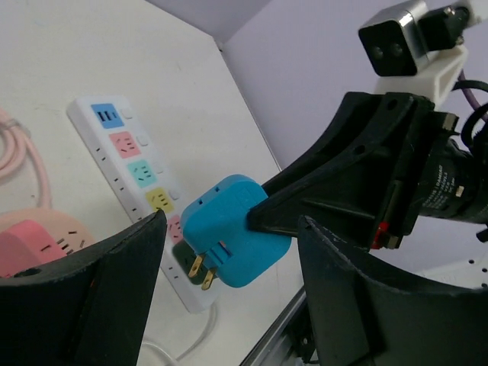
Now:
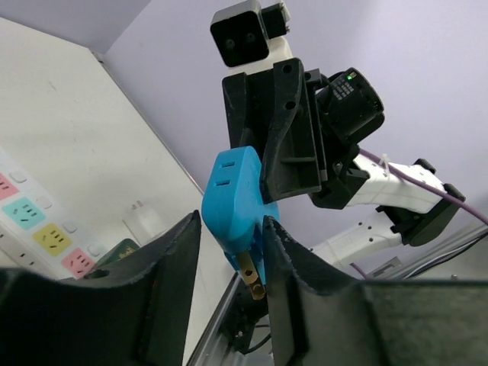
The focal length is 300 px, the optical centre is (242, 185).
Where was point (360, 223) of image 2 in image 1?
[471, 261]
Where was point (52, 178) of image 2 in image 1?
[166, 148]
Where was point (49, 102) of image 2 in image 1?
[174, 80]
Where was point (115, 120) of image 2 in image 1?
[224, 106]
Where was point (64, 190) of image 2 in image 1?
[173, 160]
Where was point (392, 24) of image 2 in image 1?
out of view
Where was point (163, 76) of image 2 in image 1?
[275, 70]
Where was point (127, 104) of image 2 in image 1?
[237, 93]
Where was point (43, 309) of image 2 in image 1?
on the gripper
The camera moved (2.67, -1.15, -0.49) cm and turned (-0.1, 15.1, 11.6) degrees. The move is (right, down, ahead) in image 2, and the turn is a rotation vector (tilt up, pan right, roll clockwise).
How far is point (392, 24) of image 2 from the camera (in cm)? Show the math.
Same point in image 1: out of view, so can't triangulate
Estimated depth ≈ 69.9 cm
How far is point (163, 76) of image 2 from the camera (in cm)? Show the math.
Same point in image 1: (275, 70)
Lens distortion: small
Corrected for the turn = (275, 70) rotated by (0.1, -15.1, -11.6) degrees = (172, 71)
Disparity in x = 172 - 163 = 9 px, too small to triangulate
Estimated depth ≈ 84.7 cm
